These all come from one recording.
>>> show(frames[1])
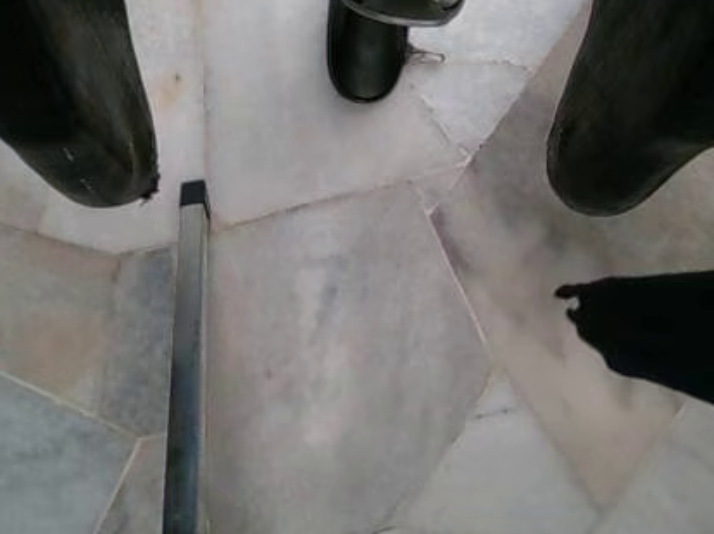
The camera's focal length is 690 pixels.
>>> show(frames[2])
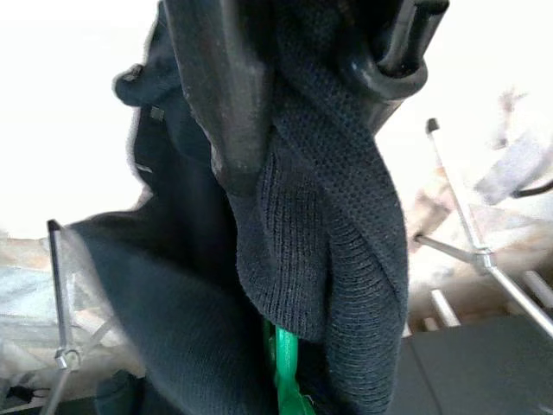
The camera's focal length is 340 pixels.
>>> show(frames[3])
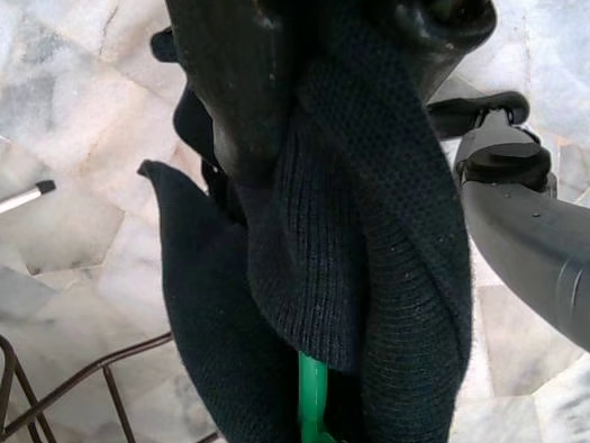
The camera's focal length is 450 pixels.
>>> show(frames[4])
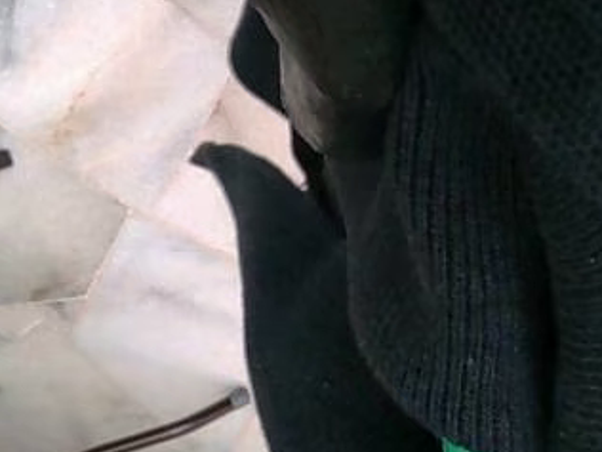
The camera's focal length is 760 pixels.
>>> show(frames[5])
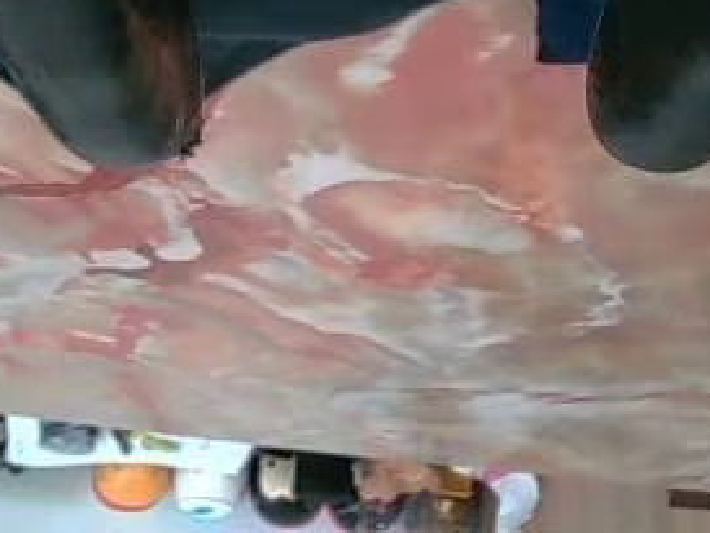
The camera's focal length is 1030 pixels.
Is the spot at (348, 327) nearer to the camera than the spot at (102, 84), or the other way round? The spot at (102, 84)
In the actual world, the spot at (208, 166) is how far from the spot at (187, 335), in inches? 7.2 inches
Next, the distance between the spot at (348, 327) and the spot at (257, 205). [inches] 5.0 inches
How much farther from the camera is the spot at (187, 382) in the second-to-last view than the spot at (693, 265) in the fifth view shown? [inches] 26.5 inches
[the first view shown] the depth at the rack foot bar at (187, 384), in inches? 17.9 inches
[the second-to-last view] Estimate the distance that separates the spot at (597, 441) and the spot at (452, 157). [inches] 1.1 inches
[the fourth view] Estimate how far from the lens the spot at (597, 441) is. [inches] 2.4 inches
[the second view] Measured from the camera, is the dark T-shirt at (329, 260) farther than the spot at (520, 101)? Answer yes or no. No
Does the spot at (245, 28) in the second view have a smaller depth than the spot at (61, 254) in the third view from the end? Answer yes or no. Yes
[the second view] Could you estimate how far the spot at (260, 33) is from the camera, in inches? 2.6 inches
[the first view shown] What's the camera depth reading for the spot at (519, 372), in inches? 27.1 inches
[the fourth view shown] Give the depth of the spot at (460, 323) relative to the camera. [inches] 2.6 inches
